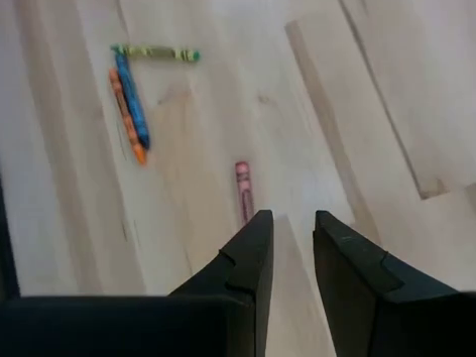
### According to the camera on the gripper, do we move up or down to point at the blue crayon @ (134, 105)?
Up

### Lateral offset, tool tip to the blue crayon @ (134, 105)?
12.4cm to the left

### Find: distance between gripper tips and the red crayon @ (242, 168).
13.9cm

### Is the separation between the orange crayon @ (114, 79) and the tool tip below 10cm?
Nope

